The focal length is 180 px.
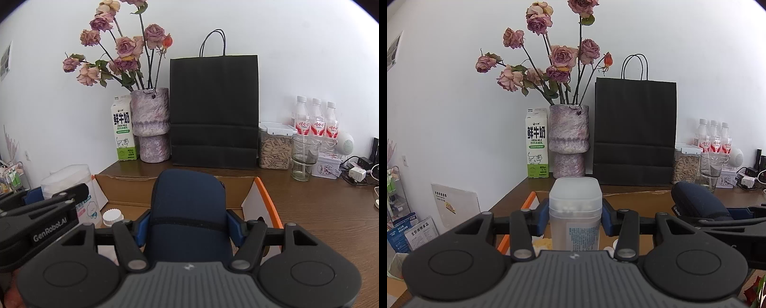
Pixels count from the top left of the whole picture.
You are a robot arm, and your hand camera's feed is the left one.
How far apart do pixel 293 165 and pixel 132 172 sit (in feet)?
1.573

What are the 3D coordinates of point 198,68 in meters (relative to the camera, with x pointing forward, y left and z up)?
(0.440, -0.023, 0.290)

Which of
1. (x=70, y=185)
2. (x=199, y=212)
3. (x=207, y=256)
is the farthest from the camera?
(x=70, y=185)

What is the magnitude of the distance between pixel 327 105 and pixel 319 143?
21.0cm

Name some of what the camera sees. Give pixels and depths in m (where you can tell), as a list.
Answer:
- white cap (113,217): 0.261 m
- box (265,199): 0.240 m
- jar (65,179): 0.151 m
- dark navy pouch (187,208): 0.127 m
- glass (304,159)

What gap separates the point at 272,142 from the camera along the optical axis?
46.0 centimetres

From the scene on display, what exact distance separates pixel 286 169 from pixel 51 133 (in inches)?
48.01

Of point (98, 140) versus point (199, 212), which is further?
point (98, 140)

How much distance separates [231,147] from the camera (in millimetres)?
492

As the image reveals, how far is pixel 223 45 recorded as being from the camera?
0.456 metres

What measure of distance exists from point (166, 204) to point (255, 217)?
0.179 metres

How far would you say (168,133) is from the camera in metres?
0.582

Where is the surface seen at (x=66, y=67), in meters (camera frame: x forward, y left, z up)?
(0.404, 0.419, 0.351)

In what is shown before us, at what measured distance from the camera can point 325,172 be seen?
417 millimetres

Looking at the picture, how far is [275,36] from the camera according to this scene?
40.7cm

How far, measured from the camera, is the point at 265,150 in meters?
0.478

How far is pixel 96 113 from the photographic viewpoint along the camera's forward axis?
27.11 inches

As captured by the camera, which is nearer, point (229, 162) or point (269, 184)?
point (269, 184)
